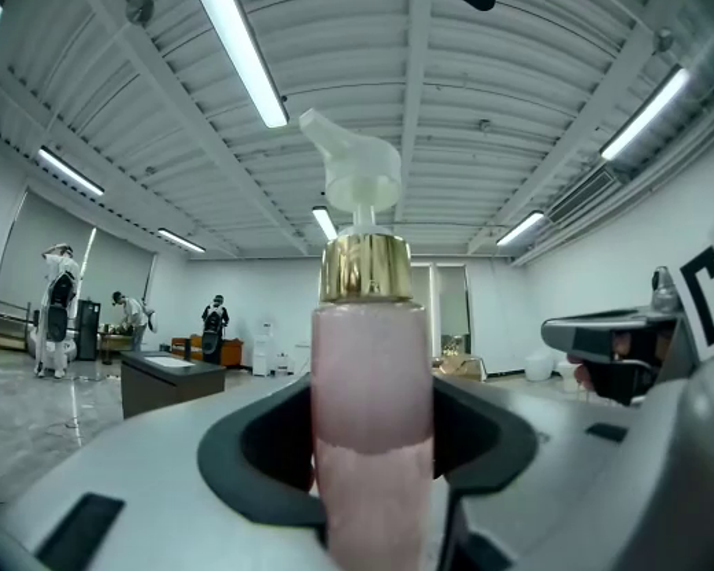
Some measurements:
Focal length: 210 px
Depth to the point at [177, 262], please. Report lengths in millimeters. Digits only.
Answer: 4802
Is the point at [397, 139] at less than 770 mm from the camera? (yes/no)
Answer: No
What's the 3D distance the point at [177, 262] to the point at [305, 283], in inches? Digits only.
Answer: 150.7
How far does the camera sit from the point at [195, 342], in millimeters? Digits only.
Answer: 4526
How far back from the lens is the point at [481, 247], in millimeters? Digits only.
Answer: 4370
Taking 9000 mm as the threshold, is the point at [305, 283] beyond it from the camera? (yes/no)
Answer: No
